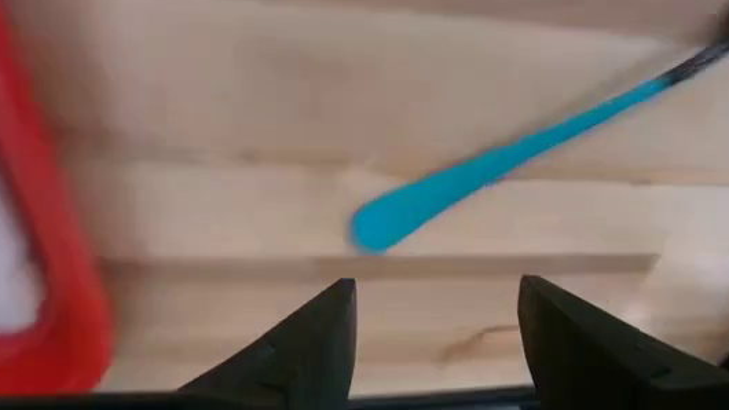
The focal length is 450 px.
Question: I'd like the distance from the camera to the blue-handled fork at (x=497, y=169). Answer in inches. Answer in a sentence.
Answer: The camera is separated from the blue-handled fork at (x=497, y=169) by 6.1 inches.

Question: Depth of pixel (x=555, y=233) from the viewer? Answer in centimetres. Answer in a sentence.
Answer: From the lens, pixel (x=555, y=233) is about 17.7 centimetres away.

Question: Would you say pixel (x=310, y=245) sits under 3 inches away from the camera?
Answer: No

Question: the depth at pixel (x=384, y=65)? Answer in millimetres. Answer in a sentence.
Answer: The range from the camera to pixel (x=384, y=65) is 132 millimetres.

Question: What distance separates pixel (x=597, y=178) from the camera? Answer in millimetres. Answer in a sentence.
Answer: The distance between the lens and pixel (x=597, y=178) is 164 millimetres.

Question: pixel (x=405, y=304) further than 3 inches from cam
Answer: Yes

